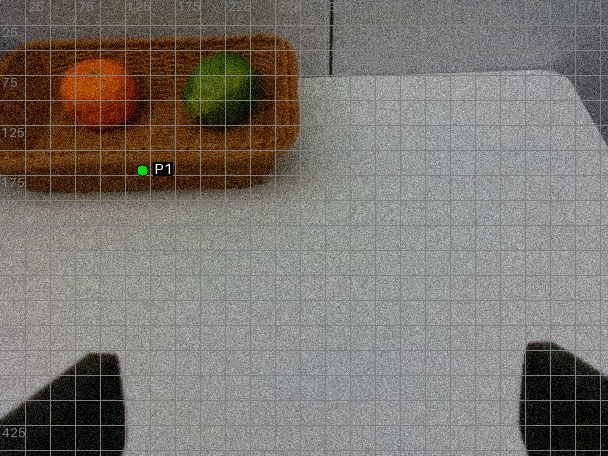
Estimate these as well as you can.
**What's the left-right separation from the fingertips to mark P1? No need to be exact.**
6 inches to the left.

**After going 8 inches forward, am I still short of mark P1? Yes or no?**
Yes.

